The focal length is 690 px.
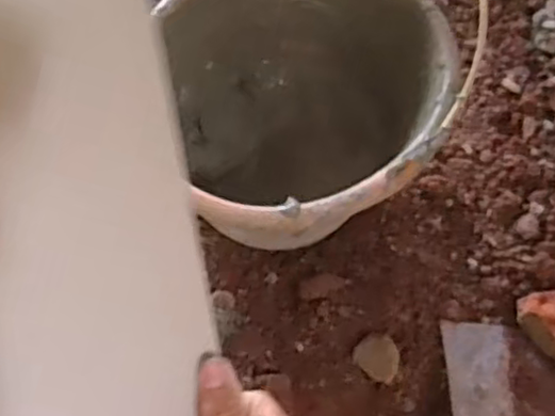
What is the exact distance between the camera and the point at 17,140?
324 mm

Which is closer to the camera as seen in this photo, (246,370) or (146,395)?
(146,395)

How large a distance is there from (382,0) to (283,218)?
9.77 inches

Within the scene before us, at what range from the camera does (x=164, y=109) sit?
365mm

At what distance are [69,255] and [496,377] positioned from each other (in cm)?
46.3

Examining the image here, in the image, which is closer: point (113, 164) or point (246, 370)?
point (113, 164)

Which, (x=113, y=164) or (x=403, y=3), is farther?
(x=403, y=3)

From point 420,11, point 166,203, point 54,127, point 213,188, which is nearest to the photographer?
point 54,127

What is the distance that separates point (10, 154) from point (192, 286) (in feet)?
0.394

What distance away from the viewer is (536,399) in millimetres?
662

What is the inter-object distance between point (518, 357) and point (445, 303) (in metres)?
0.081

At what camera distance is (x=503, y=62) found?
85.5 centimetres

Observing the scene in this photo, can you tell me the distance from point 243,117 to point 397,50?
0.582 ft

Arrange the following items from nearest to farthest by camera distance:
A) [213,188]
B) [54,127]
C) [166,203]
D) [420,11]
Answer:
[54,127]
[166,203]
[420,11]
[213,188]

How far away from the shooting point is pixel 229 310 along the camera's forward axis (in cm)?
67.2

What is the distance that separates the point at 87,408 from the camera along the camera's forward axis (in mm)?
344

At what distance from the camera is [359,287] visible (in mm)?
690

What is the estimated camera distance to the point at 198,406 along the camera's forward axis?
379 millimetres

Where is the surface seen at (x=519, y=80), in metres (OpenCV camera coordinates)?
(0.283, -0.150, 0.837)

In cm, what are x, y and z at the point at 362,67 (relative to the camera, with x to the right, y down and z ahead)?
(8.4, -13.8, 69.2)

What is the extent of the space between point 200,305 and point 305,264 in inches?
13.29

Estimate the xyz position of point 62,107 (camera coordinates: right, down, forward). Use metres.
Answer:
(-0.106, -0.049, 0.333)

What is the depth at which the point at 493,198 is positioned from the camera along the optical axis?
0.762 metres
